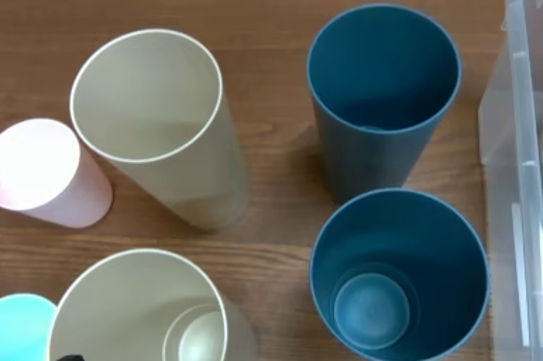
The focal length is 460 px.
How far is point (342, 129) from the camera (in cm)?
26.4
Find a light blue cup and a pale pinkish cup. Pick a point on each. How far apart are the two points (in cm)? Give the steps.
Light blue cup: pixel (2, 349), depth: about 33.6 cm
Pale pinkish cup: pixel (43, 181), depth: about 36.7 cm
Gap in the image plane: about 12.8 cm
Depth gap = 36.7 - 33.6 = 3.1 cm
Distance = sqrt(gap in the image plane^2 + depth gap^2) = sqrt(12.8^2 + 3.1^2) = 13.2 cm
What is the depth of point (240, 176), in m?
0.36
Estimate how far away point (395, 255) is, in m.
0.34
